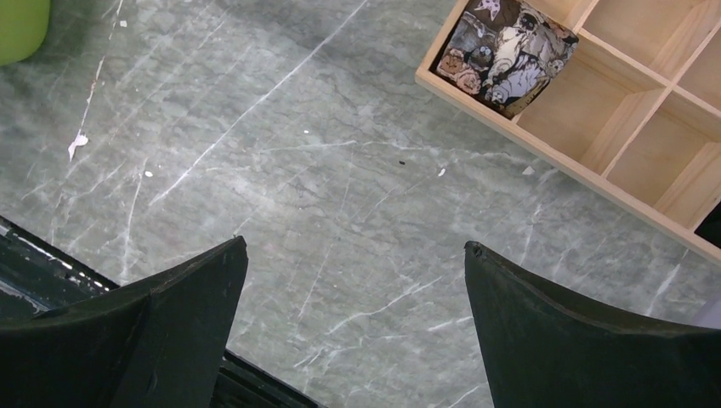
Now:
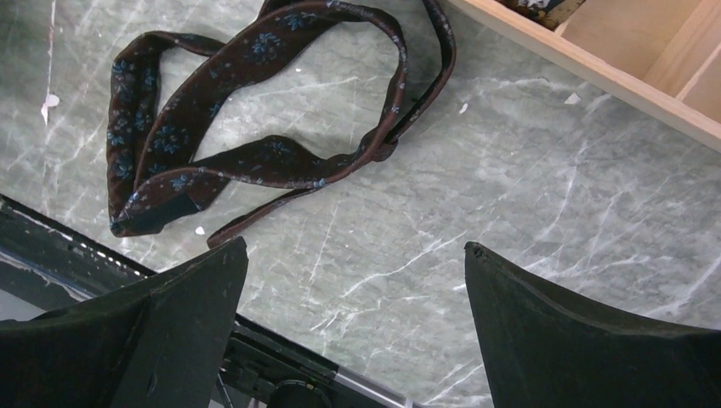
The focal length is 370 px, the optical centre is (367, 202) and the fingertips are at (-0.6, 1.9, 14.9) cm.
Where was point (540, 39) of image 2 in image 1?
[501, 125]
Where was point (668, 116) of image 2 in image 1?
[600, 190]
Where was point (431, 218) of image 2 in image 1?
[411, 264]
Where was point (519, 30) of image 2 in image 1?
[486, 117]
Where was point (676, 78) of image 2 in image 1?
[602, 161]
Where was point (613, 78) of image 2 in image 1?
[557, 159]
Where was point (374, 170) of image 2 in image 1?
[364, 219]
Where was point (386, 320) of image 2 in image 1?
[366, 358]
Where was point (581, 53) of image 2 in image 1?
[532, 138]
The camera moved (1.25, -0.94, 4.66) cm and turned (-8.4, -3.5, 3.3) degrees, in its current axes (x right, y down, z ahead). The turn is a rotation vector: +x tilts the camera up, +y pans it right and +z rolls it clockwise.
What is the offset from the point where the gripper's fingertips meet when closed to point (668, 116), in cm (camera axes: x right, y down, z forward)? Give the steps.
In image 1: (600, 190)
Lens distortion: small
With the camera's turn undone = (600, 190) rotated by (8.4, 3.5, -3.3) degrees = (635, 118)
Shift in x = 635 - 668 = -33 px
Pixels from centre = 635 - 367 = 268 px
Depth = (focal length · move right - pixels from centre · move ahead) / shift = (370 · 1.25 - 268 · 4.66) / (-33) = (462.5 - 1248.88) / (-33) = -786.38 / (-33) = 23.8 cm
Right of the camera ≈ 19.6 cm
Down from the camera ≈ -5.6 cm
From the fingertips = (right, down, depth) - fingertips = (19.6, -5.6, 23.8) - (-0.6, 1.9, 14.9) = (20.2, -7.5, 8.9) cm
Between the fingers? no
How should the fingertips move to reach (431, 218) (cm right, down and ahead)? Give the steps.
In image 1: (411, 264)
Lens distortion: small
With the camera's turn undone = (411, 264) rotated by (8.4, 3.5, -3.3) degrees = (435, 206)
Shift in y = 206 - 218 = -12 px
Pixels from centre = 206 - 202 = 4 px
Depth = (focal length · move down - pixels from centre · move ahead) / shift = (370 · (-0.94) - 4 · 4.66) / (-12) = (-347.8 - 18.64) / (-12) = -366.44 / (-12) = 30.5 cm
Right of the camera = (x - centre x) · depth / focal length = (431 - 367) · 30.5 / 370 = 5.3 cm
Down from the camera = (y - centre y) · depth / focal length = (218 - 202) · 30.5 / 370 = 1.3 cm
From the fingertips = (right, down, depth) - fingertips = (5.3, 1.3, 30.5) - (-0.6, 1.9, 14.9) = (5.9, -0.6, 15.6) cm
Between the fingers? no
